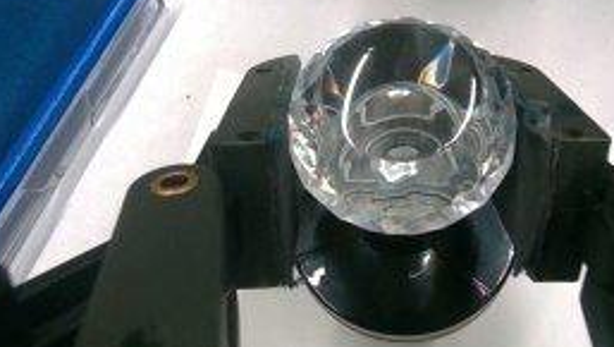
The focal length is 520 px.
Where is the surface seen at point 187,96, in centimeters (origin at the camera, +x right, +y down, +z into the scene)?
(-4.1, -2.7, 18.3)

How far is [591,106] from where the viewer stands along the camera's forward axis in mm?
169

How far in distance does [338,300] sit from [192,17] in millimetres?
137

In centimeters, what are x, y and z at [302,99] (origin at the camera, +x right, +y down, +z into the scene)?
(-0.1, -1.4, 9.5)

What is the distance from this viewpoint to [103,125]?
18.1 centimetres

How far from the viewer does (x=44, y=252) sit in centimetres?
16.3

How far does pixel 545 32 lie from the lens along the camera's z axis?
0.604 feet

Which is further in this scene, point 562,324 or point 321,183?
point 562,324

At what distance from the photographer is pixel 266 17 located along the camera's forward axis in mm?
196

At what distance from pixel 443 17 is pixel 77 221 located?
0.144m

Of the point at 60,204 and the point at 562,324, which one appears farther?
the point at 60,204

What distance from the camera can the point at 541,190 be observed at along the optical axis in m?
0.081

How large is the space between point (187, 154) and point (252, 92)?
82mm

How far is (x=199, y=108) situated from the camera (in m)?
0.181

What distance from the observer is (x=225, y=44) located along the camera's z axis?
192 mm

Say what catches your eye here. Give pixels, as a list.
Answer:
- crystal-knobbed stamp (402,125)

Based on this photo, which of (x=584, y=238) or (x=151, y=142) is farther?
(x=151, y=142)

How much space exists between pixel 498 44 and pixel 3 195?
6.59 inches
